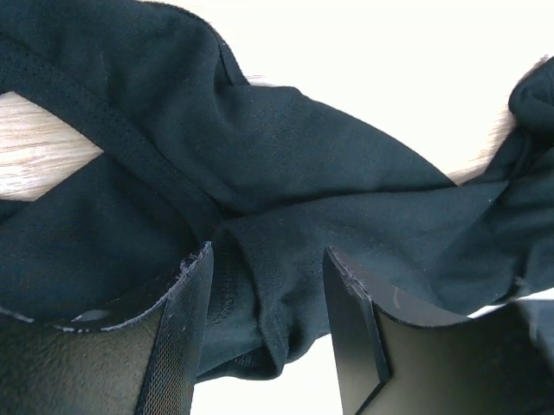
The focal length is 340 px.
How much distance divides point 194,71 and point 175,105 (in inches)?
0.58

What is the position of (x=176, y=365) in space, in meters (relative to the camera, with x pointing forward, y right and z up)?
(0.089, -0.027, -0.041)

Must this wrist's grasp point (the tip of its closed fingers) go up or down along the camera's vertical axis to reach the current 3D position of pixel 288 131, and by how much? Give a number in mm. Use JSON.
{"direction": "up", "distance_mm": 54}

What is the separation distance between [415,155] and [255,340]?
14.9cm

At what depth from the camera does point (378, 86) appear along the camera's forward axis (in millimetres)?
194

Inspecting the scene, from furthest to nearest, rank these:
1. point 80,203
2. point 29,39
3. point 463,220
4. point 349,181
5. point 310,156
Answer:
point 463,220
point 349,181
point 310,156
point 80,203
point 29,39

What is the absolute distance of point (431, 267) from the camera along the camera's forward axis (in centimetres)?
23.2

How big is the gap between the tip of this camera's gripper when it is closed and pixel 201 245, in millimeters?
31

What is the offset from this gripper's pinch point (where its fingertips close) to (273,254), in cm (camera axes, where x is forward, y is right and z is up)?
(1.1, 0.1, -0.3)

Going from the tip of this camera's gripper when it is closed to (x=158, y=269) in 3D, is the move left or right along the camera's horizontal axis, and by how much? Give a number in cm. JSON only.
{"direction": "left", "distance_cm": 4.9}

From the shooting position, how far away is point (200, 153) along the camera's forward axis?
0.455 ft

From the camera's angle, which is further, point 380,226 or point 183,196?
point 380,226

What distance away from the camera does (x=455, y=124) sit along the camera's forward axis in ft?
0.780

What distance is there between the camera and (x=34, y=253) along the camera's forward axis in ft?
0.418

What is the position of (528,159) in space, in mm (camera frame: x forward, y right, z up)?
(257, 192, 38)

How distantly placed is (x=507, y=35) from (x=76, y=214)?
28.9 centimetres

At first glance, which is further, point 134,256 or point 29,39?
point 134,256

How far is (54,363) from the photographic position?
0.044m

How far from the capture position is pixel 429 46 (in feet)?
0.668

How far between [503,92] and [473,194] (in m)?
0.086

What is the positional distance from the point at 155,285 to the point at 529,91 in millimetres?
299

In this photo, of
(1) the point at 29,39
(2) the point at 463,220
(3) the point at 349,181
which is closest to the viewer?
(1) the point at 29,39

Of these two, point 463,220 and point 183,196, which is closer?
point 183,196

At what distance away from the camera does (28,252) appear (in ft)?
0.414

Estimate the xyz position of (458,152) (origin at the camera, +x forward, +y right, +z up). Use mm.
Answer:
(249, 133, 42)

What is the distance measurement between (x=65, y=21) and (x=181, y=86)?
4.1 centimetres

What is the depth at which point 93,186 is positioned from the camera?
0.440ft
